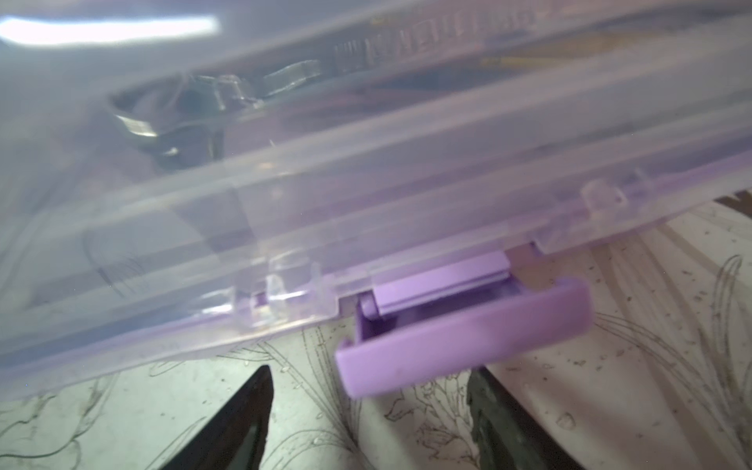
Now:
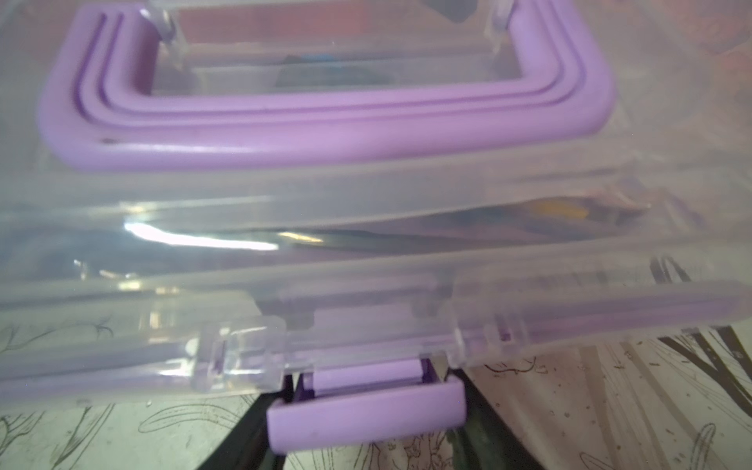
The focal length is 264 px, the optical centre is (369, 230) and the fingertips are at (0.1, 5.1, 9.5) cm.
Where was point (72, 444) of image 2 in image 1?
[94, 397]
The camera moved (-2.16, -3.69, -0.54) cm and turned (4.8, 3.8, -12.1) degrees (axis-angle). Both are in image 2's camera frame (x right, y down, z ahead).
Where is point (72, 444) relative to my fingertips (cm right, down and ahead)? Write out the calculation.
Same point in image 1: (94, 397)
Lens distortion: small
Without the rotation = (94, 397) rotated by (-4.8, -3.8, 12.1) degrees = (2, 372)
Shift in y = 372 - 444 = -72 px
Pixels from centre = 372 - 230 = 142 px
Depth = (focal length · move down - pixels from centre · move ahead) / shift = (264 · (-3.69) - 142 · (-0.54)) / (-72) = (-974.16 - (-76.68)) / (-72) = -897.48 / (-72) = 12.5 cm
Right of the camera ≈ -14.1 cm
Down from the camera ≈ 9.5 cm
Offset = (right, down, depth) - fingertips = (-14.1, 9.5, 12.5) - (0.1, 5.1, 9.5) = (-14.2, 4.4, 3.0) cm
Between the fingers? no
